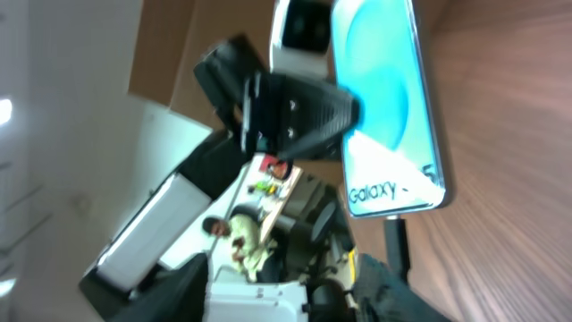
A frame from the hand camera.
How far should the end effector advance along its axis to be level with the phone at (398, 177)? 4.4 cm
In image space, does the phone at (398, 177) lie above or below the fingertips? above
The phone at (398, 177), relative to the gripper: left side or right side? right
